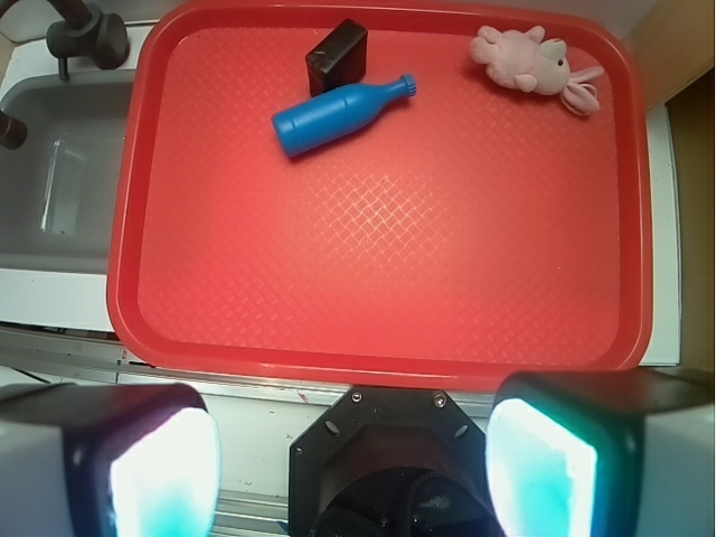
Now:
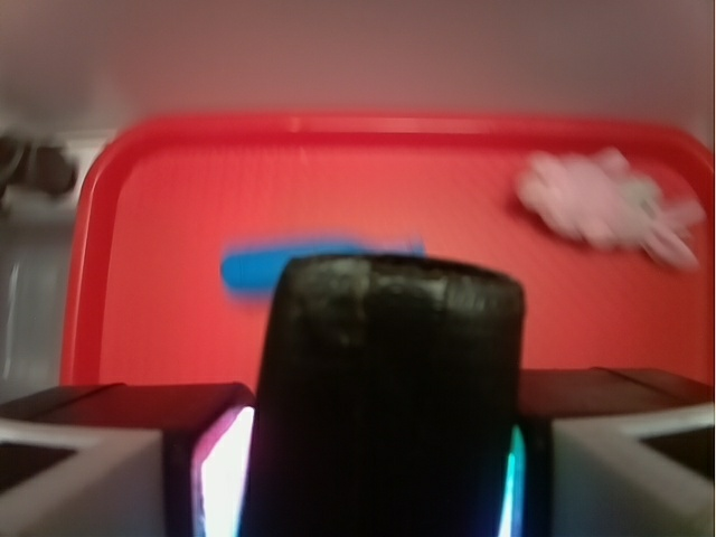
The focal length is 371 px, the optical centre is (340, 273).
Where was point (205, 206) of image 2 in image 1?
[238, 63]
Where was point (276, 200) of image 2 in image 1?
[293, 60]
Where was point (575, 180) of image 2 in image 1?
[509, 43]
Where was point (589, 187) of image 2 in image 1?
[519, 47]
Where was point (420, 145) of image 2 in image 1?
[400, 25]
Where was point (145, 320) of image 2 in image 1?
[190, 145]
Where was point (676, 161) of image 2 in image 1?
[591, 45]
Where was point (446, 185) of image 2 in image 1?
[419, 52]
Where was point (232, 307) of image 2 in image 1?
[258, 134]
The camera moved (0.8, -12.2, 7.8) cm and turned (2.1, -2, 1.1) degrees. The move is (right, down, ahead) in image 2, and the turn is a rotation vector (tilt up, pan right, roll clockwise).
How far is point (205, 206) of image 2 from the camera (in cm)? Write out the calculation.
In image 1: (238, 63)
Lens distortion: too large to triangulate
Depth by eye ≈ 23.3 cm
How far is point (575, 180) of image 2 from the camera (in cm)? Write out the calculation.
In image 1: (509, 43)
Lens distortion: too large to triangulate
Depth by eye ≈ 19.9 cm
